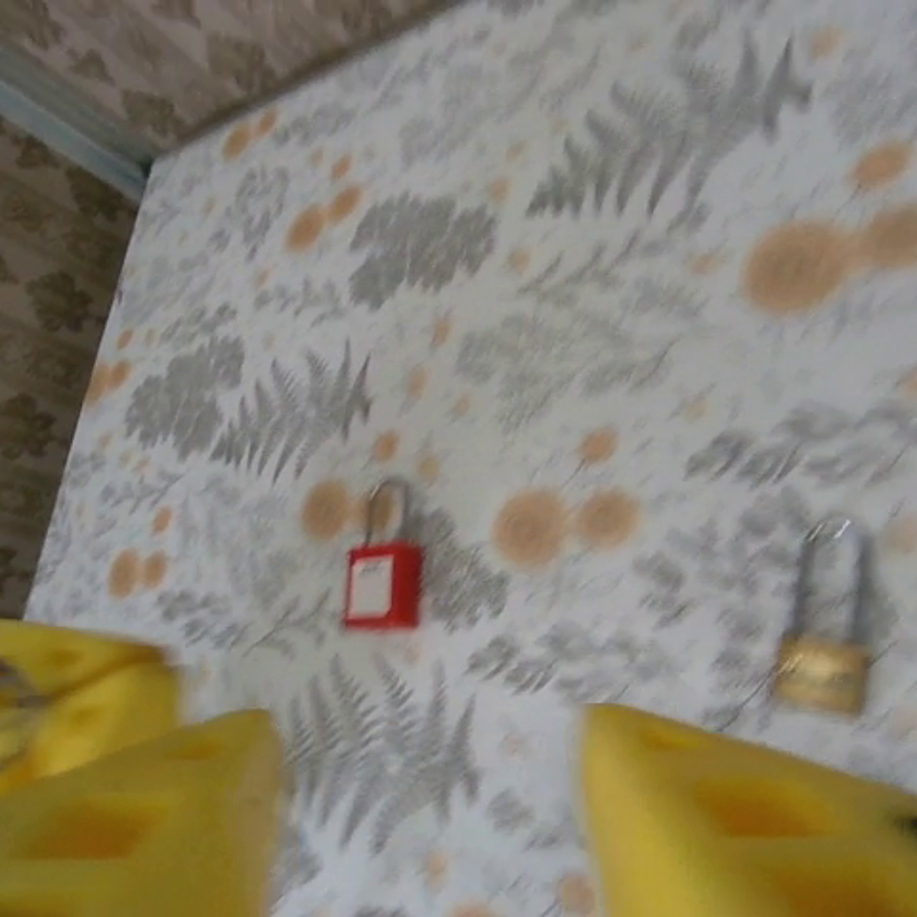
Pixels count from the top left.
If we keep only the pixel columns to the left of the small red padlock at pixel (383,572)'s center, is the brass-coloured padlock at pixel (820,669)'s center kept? no
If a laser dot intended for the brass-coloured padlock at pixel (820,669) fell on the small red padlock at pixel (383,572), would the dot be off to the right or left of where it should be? left
